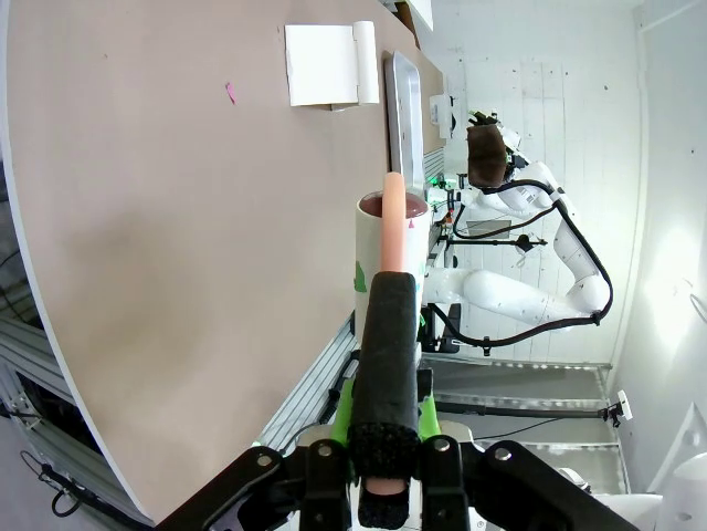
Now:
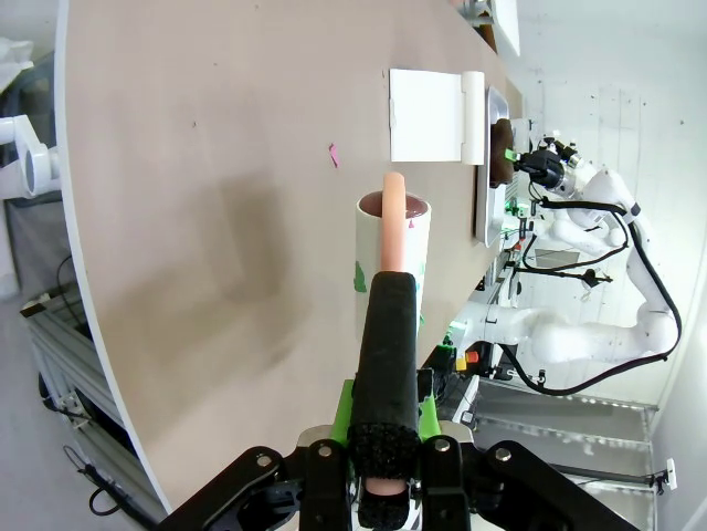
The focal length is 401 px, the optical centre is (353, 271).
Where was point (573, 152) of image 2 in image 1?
[495, 121]
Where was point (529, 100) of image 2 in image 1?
[450, 78]
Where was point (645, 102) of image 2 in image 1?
[567, 71]
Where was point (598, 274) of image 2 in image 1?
[531, 239]
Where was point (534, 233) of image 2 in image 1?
[462, 203]
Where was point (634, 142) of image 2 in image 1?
[558, 110]
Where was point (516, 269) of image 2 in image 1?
[449, 242]
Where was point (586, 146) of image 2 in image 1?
[510, 118]
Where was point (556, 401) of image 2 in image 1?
[507, 369]
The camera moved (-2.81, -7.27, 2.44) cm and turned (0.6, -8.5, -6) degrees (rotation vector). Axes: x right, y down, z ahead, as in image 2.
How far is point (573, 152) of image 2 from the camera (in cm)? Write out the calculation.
Same point in image 1: (495, 121)
Lens distortion: too large to triangulate
Depth by eye ≈ 205.2 cm
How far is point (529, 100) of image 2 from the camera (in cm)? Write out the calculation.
Same point in image 1: (450, 78)
Lens distortion: too large to triangulate
Depth by eye ≈ 333.1 cm
